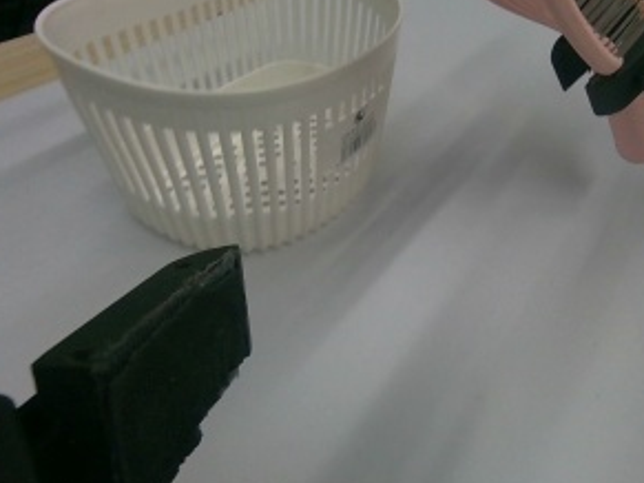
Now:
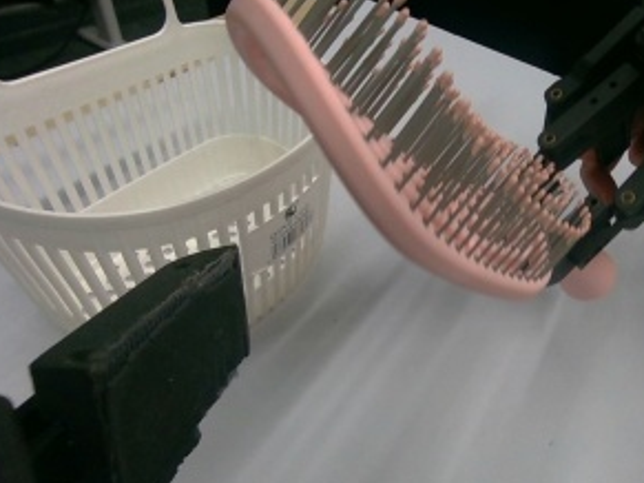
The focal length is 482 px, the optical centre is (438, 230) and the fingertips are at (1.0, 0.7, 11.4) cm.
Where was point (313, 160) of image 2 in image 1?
[381, 68]
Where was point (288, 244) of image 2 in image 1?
[354, 151]
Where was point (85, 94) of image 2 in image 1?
[168, 4]
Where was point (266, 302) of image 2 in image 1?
[330, 209]
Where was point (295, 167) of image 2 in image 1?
[367, 70]
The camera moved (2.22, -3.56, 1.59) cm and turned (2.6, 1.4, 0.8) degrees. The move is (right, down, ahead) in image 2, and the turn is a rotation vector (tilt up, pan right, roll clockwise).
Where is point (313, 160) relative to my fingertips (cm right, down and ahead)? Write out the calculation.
In image 1: (381, 68)
Lens distortion: small
Corrected for the turn = (381, 68) rotated by (-2.6, -1.4, -0.8) degrees = (368, 92)
Disparity in y = 92 − 160 = -68 px
Pixels from centre = 92 − 230 = -138 px
Depth = (focal length × move down − pixels from centre × move ahead) / disparity = (482 × (-3.56) − (-138) × 1.59) / (-68) = (-1715.92 − (-219.42)) / (-68) = -1496.5 / (-68) = 22.0 cm
Right of the camera = (x − centre x) × depth / focal length = (313 − 438) × 22.0 / 482 = -5.7 cm
Down from the camera = (y − centre y) × depth / focal length = (160 − 230) × 22.0 / 482 = -3.2 cm
Offset = (right, down, depth) − fingertips = (-5.7, -3.2, 22.0) − (1.0, 0.7, 11.4) = (-6.7, -3.9, 10.6) cm
Would closing now pinch that exact spot? no
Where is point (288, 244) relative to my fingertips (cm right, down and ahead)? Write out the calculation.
In image 1: (354, 151)
Lens distortion: small
Corrected for the turn = (354, 151) rotated by (-2.6, -1.4, -0.8) degrees = (341, 174)
Disparity in y = 174 − 244 = -70 px
Pixels from centre = 174 − 230 = -56 px
Depth = (focal length × move down − pixels from centre × move ahead) / disparity = (482 × (-3.56) − (-56) × 1.59) / (-70) = (-1715.92 − (-89.04)) / (-70) = -1626.88 / (-70) = 23.2 cm
Right of the camera = (x − centre x) × depth / focal length = (288 − 438) × 23.2 / 482 = -7.2 cm
Down from the camera = (y − centre y) × depth / focal length = (244 − 230) × 23.2 / 482 = 0.7 cm
Offset = (right, down, depth) − fingertips = (-7.2, 0.7, 23.2) − (1.0, 0.7, 11.4) = (-8.2, 0.0, 11.8) cm
Would closing now pinch that exact spot? no
